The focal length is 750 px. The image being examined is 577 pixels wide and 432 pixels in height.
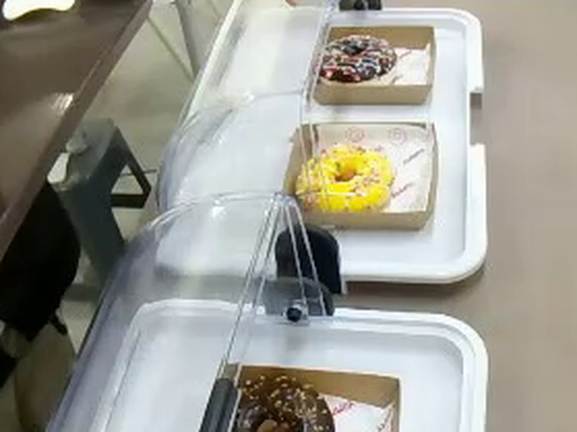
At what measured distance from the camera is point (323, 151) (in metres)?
0.754

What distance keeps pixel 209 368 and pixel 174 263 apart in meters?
0.118

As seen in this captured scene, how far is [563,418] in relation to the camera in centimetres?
53.1

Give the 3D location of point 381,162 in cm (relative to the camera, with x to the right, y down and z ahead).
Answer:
(8.9, -5.3, 72.5)

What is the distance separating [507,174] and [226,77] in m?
0.352

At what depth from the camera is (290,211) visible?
565 millimetres

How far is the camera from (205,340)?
60.6 cm

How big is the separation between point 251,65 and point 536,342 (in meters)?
0.489

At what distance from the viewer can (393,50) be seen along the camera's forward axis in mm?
874

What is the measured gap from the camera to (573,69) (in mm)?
852

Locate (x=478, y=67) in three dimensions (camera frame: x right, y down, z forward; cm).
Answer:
(21.2, -17.1, 82.2)

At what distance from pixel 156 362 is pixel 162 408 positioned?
44mm

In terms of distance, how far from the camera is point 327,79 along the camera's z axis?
830mm

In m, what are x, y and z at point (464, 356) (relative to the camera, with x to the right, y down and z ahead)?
(0.134, 0.107, 0.557)

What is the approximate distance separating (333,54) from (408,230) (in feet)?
0.911

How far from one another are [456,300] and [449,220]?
87mm

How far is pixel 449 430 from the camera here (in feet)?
1.728

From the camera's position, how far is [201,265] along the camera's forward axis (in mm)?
648
